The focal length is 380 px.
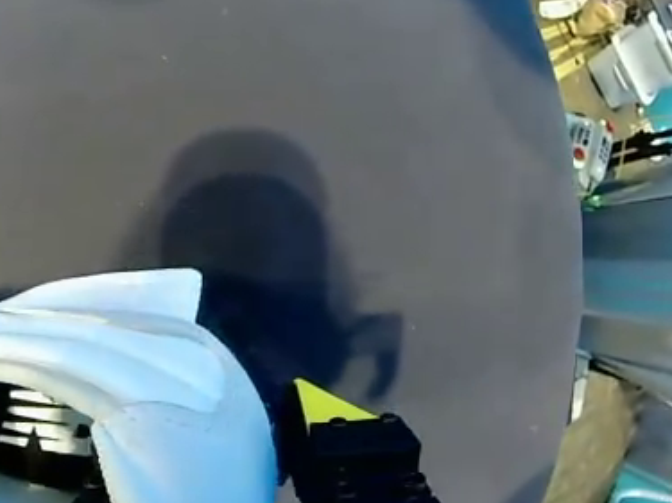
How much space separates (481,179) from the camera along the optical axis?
0.185 meters

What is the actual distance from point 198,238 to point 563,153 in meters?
0.220

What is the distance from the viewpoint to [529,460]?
0.200m

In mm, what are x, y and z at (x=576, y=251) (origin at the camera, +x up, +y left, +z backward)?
(-2, -155, -206)

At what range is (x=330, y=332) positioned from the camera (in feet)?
0.534

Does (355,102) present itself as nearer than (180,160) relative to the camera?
No

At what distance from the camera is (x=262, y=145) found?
156 mm

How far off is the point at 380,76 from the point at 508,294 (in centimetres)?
12.9

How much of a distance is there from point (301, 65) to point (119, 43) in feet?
0.292

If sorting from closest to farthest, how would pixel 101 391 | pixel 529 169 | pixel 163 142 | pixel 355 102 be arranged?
pixel 101 391 < pixel 163 142 < pixel 355 102 < pixel 529 169

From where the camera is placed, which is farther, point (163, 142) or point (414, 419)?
point (414, 419)

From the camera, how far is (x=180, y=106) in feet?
0.479

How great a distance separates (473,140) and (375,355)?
118 millimetres

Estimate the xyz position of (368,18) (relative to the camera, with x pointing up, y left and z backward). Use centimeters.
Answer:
(12.0, -2.2, -17.1)

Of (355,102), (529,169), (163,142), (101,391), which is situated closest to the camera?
(101,391)

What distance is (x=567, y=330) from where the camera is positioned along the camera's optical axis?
0.204 meters

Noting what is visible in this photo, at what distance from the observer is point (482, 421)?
18.7 centimetres

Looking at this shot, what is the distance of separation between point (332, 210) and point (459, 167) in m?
0.072

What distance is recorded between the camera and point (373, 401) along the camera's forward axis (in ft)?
0.553

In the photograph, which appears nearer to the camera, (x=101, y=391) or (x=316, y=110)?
(x=101, y=391)

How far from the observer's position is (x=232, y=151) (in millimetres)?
152

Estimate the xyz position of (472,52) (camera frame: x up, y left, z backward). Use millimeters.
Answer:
(111, -84, -188)

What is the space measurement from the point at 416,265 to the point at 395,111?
73 millimetres
